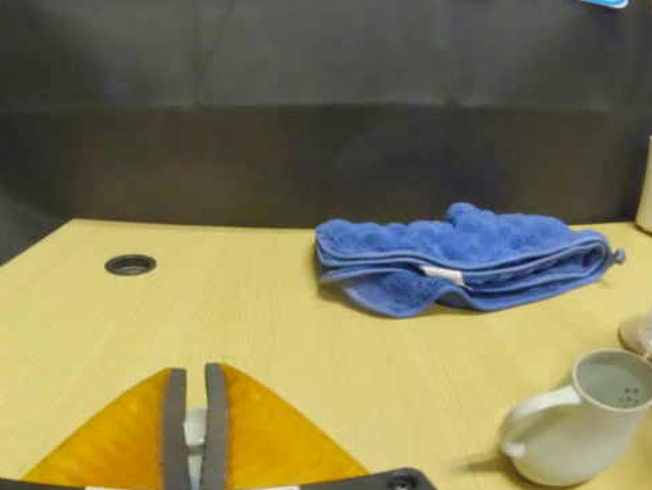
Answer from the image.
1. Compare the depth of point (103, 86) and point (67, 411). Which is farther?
point (103, 86)
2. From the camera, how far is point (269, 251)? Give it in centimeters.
52.8 cm
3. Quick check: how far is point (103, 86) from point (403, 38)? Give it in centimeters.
39.0 cm
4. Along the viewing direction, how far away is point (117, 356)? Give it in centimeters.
29.0 cm
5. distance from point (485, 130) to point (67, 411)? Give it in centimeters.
57.3 cm
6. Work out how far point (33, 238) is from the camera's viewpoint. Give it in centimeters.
54.9 cm
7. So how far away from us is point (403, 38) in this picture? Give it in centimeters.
48.7 cm
